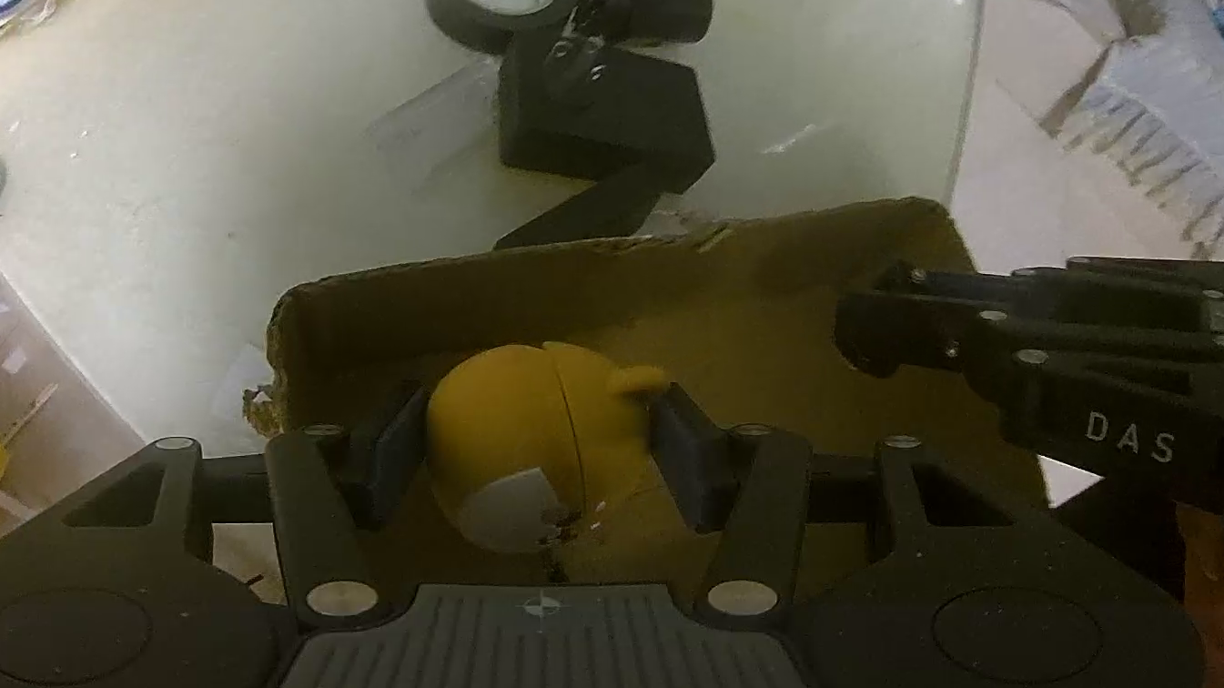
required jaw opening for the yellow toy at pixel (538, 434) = 4.5 cm
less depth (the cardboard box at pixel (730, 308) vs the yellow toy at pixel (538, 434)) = the yellow toy
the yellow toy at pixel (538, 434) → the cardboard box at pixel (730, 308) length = 15.2 cm
